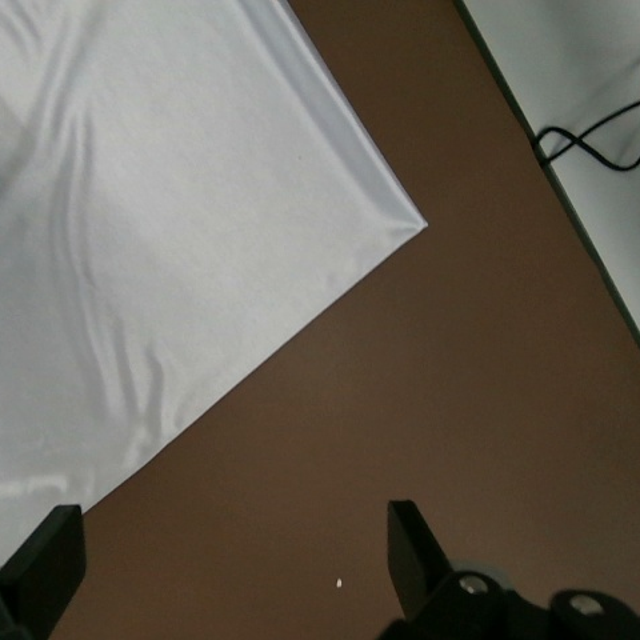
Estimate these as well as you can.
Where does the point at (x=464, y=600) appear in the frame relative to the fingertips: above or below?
Below.
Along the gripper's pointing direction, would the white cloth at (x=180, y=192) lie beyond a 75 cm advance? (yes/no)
No.
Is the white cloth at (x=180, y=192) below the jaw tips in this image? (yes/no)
No.
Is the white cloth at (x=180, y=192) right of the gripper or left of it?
Left.
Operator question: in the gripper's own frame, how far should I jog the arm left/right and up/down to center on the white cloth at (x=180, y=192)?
Left by 7.8 cm, up by 14.9 cm.
